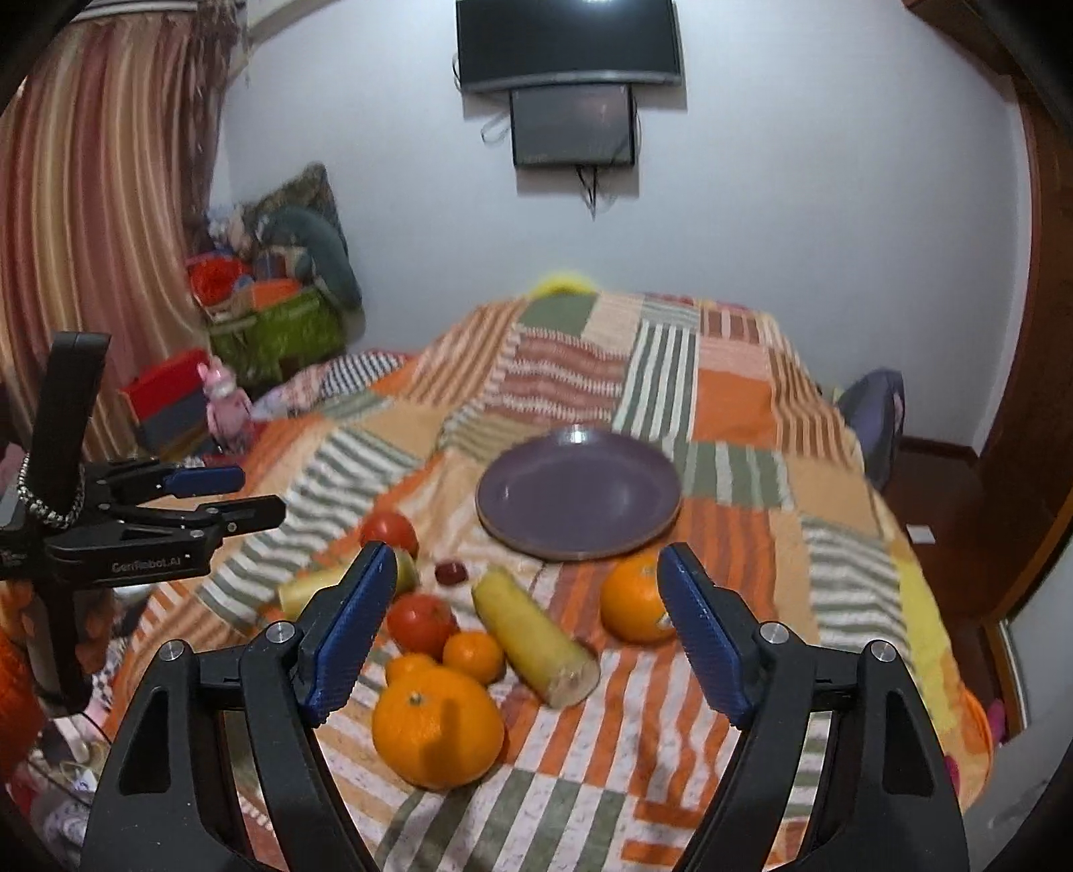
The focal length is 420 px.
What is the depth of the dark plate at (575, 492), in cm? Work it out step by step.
True size ≈ 19.1 cm
Edge pixels: (480, 519), (675, 470)
Apparent size = sqrt((675 - 480)^2 + (519 - 470)^2) = 201 px
Depth = focal length * true size / apparent size = 420 * 19.1 / 201 = 39.9 cm
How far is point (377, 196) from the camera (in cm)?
134.1
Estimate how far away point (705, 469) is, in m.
0.409
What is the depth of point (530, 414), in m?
0.551
